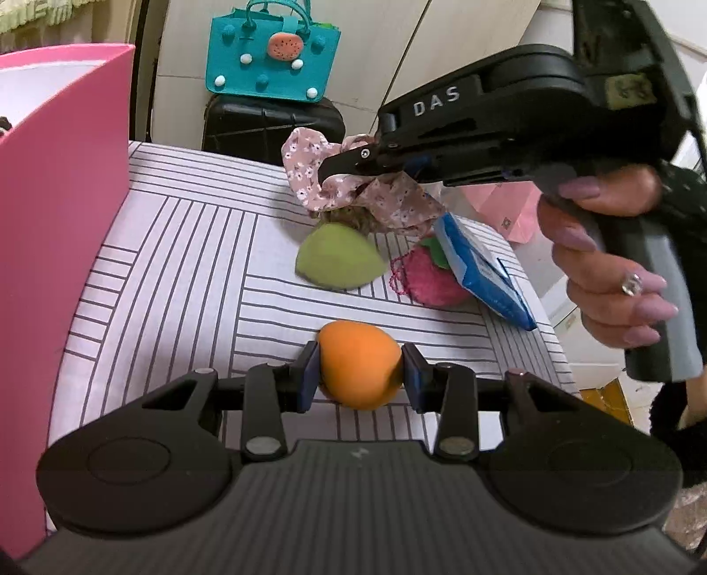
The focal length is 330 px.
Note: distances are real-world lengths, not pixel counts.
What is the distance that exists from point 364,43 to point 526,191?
604mm

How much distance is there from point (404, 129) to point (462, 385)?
3.76 inches

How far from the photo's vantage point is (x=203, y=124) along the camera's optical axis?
859 millimetres

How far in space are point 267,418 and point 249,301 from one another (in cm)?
11.9

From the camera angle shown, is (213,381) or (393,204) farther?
(393,204)

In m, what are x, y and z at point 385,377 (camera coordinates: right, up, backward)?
(0.012, -0.044, -0.133)

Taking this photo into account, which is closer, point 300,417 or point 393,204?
point 300,417

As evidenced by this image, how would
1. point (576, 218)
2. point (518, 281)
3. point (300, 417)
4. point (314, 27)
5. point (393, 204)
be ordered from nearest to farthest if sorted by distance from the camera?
1. point (576, 218)
2. point (300, 417)
3. point (393, 204)
4. point (518, 281)
5. point (314, 27)

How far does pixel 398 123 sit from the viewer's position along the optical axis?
0.12 m

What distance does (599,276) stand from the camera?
0.11 m

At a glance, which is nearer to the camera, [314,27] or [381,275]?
[381,275]

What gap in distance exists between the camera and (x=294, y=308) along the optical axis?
0.633 feet

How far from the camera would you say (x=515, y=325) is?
26.2 centimetres

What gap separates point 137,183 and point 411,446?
256mm

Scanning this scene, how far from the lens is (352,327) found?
0.15m

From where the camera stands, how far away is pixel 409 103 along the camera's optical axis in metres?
0.12

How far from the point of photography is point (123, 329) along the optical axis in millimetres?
139

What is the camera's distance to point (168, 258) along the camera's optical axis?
7.07 inches

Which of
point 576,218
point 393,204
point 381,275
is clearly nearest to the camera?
point 576,218

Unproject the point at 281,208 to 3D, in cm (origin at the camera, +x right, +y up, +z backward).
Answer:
(-5.9, 5.1, -25.0)

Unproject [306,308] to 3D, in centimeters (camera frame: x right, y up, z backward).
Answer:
(-3.0, -2.1, -19.6)

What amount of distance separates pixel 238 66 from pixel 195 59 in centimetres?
23.2

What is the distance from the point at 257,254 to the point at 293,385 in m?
0.13
